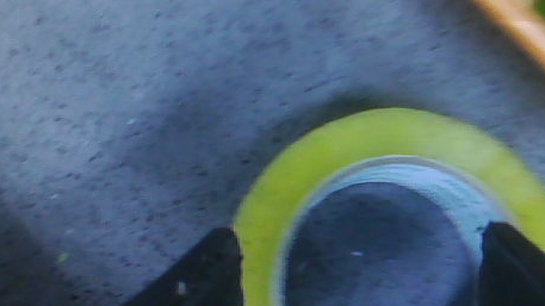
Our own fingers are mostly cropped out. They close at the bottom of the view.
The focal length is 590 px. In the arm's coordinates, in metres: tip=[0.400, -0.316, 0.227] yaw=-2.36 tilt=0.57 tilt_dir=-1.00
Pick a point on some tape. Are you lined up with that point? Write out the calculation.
Tape: at (427, 153)
Spot straight below the gripper: (313, 271)
Offset right in the picture ≈ 0.029 m
Offset up in the picture ≈ 0.039 m
Picture right, in the arm's axes = (cos(yaw), sin(yaw)) = (cos(-2.36), sin(-2.36)) = (-0.710, -0.704)
Picture up, in the arm's axes = (-sin(yaw), cos(yaw)) = (0.704, -0.710)
Move = offset right × picture right + offset up × picture up = 0.029 × (-0.710, -0.704) + 0.039 × (0.704, -0.710) = (0.007, -0.048) m
Goal = tip + move = (0.400, -0.316) + (0.007, -0.048) = (0.407, -0.364) m
Length of the move = √(0.007² + (-0.048)²) = 0.049 m
Lined up (within 0.02 m)? 0.049 ≥ 0.02, so no
